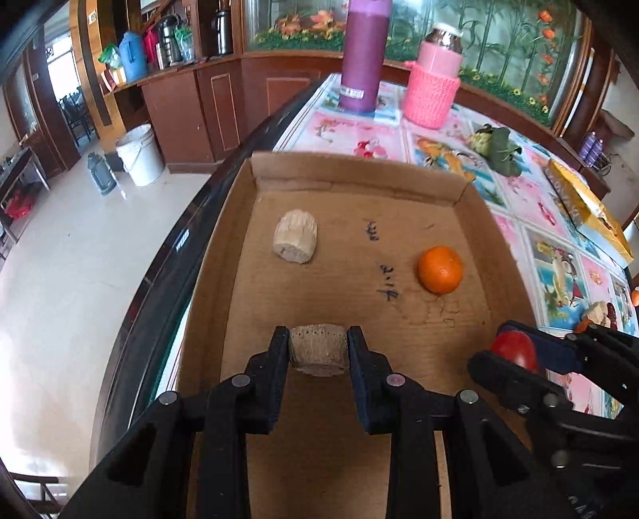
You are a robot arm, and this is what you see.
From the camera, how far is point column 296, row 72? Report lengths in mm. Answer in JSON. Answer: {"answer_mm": 918}
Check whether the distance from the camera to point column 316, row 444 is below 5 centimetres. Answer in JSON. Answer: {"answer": false}
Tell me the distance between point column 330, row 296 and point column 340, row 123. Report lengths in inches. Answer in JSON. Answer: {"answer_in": 10.6}
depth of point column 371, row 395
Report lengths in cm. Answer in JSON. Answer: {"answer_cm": 7.2}
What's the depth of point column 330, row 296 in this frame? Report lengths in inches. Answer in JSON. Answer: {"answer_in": 6.2}
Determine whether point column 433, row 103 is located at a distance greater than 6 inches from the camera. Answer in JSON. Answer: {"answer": true}
